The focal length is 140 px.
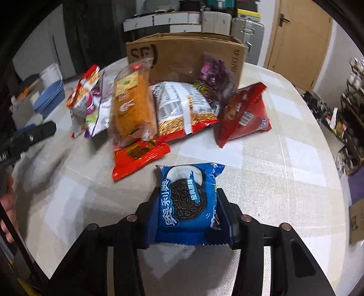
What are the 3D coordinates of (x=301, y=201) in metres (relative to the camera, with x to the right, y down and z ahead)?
(0.135, 0.053, 0.120)

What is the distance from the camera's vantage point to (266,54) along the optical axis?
140.8 cm

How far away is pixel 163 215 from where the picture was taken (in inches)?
3.53

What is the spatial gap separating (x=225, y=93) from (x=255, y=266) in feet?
0.61

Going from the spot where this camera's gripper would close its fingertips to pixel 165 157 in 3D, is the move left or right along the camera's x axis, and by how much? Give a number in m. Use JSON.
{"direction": "left", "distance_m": 0.027}

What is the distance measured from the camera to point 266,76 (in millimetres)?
339

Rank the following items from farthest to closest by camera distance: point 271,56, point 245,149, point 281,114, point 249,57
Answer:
point 271,56 > point 249,57 > point 281,114 > point 245,149

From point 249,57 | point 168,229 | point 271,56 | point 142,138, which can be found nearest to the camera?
point 168,229

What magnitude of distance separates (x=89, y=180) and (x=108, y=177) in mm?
26

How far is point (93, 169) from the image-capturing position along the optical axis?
0.454ft

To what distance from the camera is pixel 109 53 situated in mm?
1414

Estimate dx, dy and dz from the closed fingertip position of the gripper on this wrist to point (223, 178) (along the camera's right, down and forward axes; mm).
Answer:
(35, -15, 10)

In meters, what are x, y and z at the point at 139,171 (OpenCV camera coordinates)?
(-0.051, 0.015, 0.140)

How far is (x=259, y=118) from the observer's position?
152mm

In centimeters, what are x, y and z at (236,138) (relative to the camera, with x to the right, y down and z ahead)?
(6.2, -2.4, 17.2)

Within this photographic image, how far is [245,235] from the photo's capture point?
6.1cm

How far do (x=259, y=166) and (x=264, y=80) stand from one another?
312 millimetres

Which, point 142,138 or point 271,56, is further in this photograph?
point 271,56

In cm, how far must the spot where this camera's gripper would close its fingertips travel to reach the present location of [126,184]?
6.5

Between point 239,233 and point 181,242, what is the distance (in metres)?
0.04

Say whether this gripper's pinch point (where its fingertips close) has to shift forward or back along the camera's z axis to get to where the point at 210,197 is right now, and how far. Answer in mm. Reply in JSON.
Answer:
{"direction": "back", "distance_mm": 31}

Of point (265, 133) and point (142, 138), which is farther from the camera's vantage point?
point (265, 133)

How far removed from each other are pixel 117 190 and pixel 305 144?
27.8 cm

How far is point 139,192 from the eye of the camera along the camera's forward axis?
12.8 cm

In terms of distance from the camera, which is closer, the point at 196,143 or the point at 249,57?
the point at 196,143

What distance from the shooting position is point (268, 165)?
0.15 m
